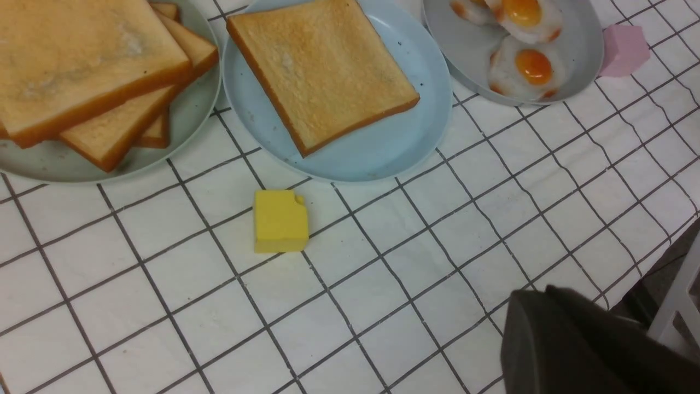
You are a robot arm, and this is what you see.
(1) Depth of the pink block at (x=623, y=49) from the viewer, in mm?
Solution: 463 mm
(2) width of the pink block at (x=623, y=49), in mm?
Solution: 40 mm
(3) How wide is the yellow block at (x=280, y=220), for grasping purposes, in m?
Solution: 0.036 m
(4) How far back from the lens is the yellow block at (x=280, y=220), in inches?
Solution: 12.8 in
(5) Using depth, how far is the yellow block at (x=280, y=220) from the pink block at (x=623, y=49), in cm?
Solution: 36.4 cm
